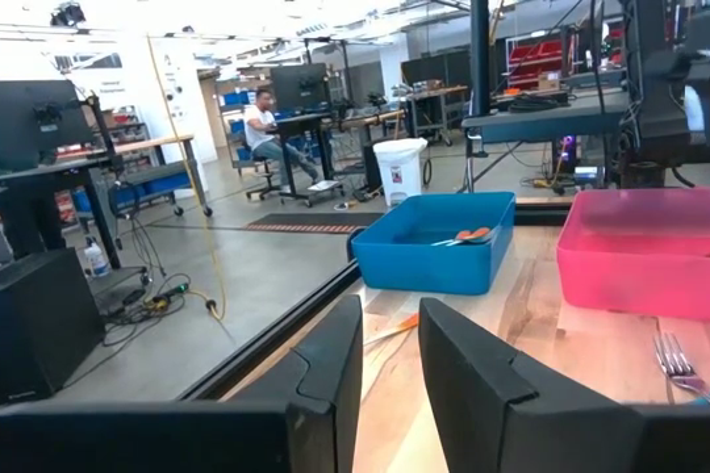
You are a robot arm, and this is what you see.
the silver fork lateral displacement from the jaws: Right: 26 centimetres.
fingers to the silver fork forward along the gripper's pointing direction: 19 centimetres.
the silver fork offset above or below gripper aim (wrist camera): Down: 16 centimetres.
